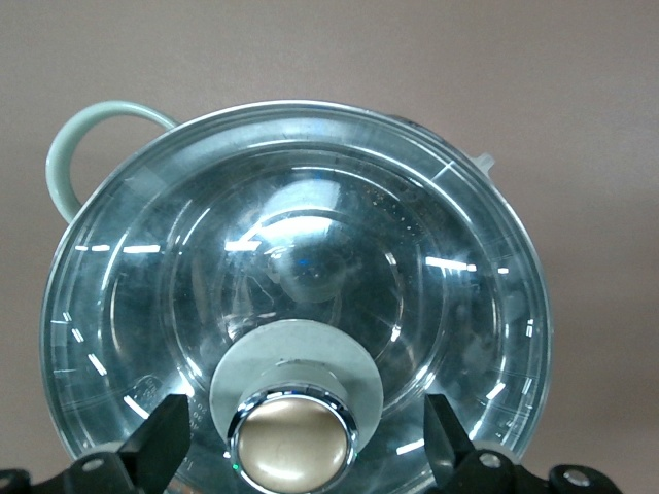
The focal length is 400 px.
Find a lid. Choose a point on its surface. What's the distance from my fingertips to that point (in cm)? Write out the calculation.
Where the fingertips would meet: at (307, 402), depth ≈ 16.4 cm
Lid: at (337, 216), depth ≈ 19.6 cm
Ahead = object depth - fingertip depth = 19.6 - 16.4 = 3.2 cm
Right of the fingertips ≈ 1.3 cm
Down from the fingertips ≈ -7.9 cm
Total distance = √(ahead² + right² + down²) = √(3.2² + 1.3² + (-7.9)²) = 8.6 cm
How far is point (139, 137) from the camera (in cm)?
29.8
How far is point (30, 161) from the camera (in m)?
0.299
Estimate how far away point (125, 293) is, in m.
0.198
